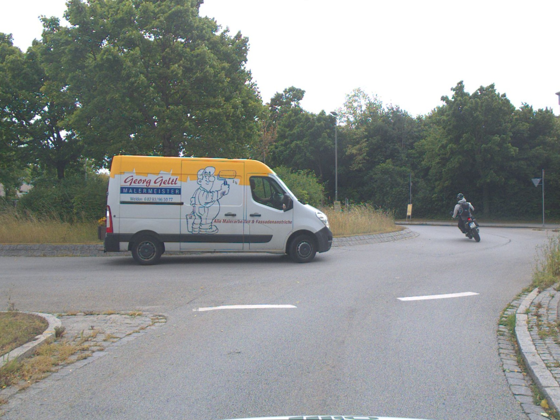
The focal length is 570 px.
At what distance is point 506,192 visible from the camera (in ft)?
129

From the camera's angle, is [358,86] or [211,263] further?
[358,86]

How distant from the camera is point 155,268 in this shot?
12.7 metres

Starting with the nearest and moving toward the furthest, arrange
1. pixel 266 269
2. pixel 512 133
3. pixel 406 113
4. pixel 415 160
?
pixel 266 269 < pixel 512 133 < pixel 415 160 < pixel 406 113

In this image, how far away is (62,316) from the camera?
7.78 meters

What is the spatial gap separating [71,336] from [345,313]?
354 centimetres

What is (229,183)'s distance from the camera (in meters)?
13.4

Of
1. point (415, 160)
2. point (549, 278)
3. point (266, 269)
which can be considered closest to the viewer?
point (549, 278)

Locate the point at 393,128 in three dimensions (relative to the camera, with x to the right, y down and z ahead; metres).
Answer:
(9.51, -6.45, 46.92)

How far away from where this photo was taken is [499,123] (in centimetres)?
3936

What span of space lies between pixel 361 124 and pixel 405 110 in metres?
4.17

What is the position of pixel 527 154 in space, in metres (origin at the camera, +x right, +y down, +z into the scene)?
(17.12, -3.65, 38.39)

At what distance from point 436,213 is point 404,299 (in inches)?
1362

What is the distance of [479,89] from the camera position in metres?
38.8

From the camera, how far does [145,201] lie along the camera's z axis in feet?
43.3

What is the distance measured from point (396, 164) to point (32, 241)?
1349 inches

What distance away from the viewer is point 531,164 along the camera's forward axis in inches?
1519

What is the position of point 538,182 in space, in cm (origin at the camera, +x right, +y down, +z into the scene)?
(1863, -190, 3996)

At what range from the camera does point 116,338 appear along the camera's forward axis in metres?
6.46

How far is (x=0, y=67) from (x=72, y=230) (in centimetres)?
868

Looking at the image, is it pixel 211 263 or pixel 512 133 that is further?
pixel 512 133

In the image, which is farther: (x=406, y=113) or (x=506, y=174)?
(x=406, y=113)

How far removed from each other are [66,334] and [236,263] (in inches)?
284
